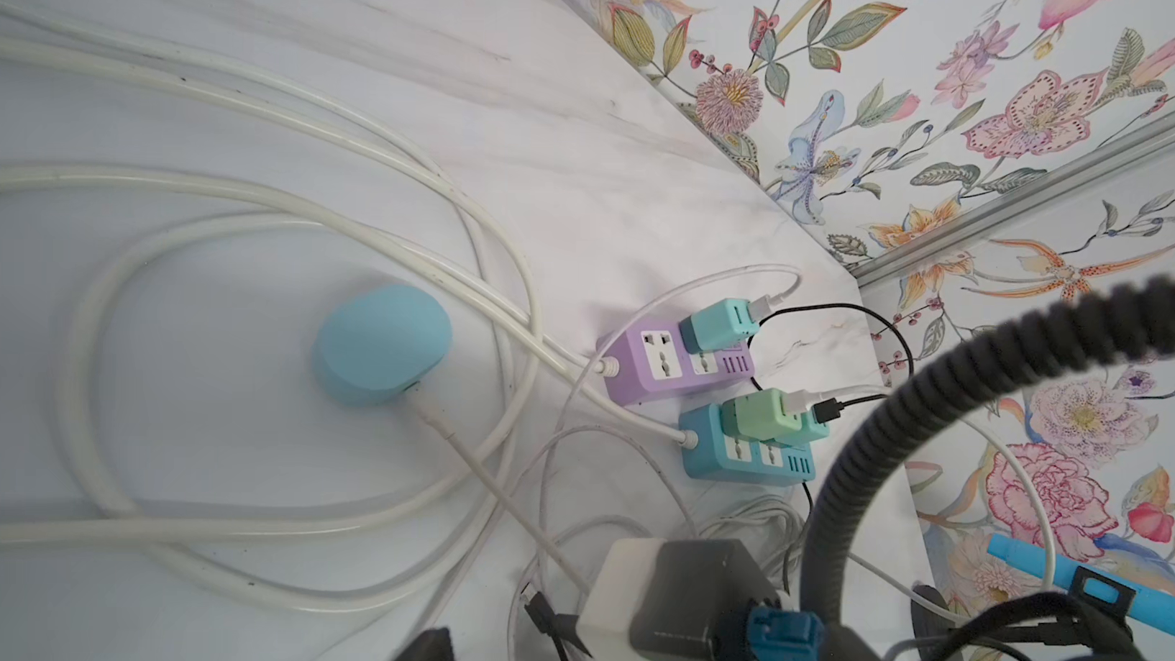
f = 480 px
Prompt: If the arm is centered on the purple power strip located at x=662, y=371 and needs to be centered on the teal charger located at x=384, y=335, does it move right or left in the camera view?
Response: left

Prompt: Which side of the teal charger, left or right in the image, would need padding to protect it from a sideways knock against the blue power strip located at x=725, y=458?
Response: right

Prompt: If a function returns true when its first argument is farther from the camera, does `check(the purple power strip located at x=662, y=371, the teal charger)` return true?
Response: yes

